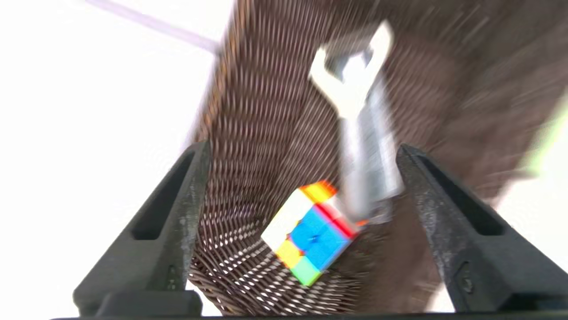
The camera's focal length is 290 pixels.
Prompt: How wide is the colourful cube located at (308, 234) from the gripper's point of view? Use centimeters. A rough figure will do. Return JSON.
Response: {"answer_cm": 7}

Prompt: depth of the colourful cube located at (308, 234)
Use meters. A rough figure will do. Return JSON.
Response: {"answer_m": 0.23}

